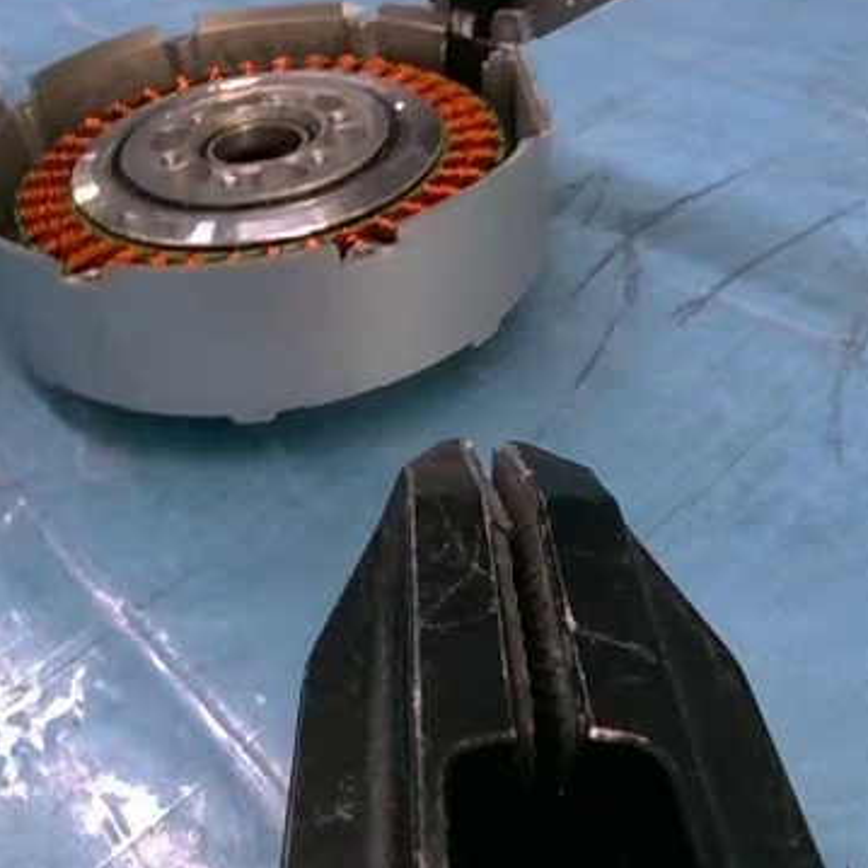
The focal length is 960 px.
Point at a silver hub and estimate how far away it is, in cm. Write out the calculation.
Position in the image: (272, 158)
Edge pixels: (74, 176), (443, 143)
Size in the image = √((443 − 74)² + (176 − 143)²) = 370 px
Actual size ≈ 5.9 cm
Depth = focal length × actual size / size in the image = 960 × 5.9 / 370 = 15.3 cm
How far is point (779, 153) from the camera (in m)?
0.189
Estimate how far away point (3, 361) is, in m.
0.167
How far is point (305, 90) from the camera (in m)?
0.167
